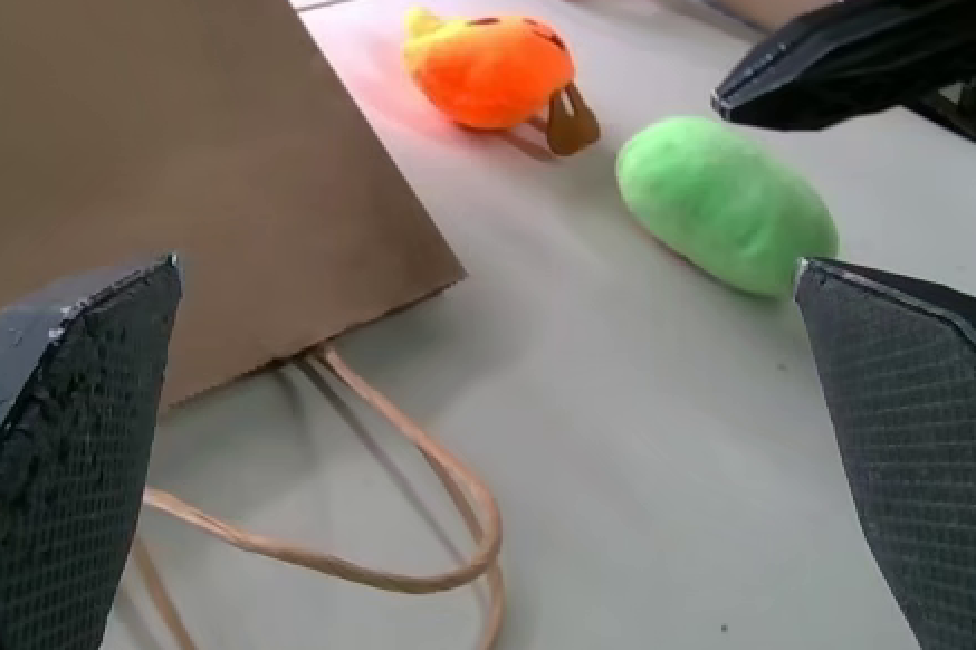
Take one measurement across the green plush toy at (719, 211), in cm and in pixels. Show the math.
Physical size ≈ 5.4 cm
Edge pixels: (683, 258), (766, 153)
Size in pixels = √((766 − 683)² + (258 − 153)²) = 134 px
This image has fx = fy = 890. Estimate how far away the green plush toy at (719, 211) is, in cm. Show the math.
Depth = focal length × physical size / size in pixels = 890 × 5.4 / 134 = 35.9 cm
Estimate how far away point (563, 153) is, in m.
0.414
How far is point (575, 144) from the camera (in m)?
0.411
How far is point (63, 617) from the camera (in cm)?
7.0
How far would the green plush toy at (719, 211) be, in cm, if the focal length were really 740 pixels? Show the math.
Depth = focal length × physical size / size in pixels = 740 × 5.4 / 134 = 29.8 cm
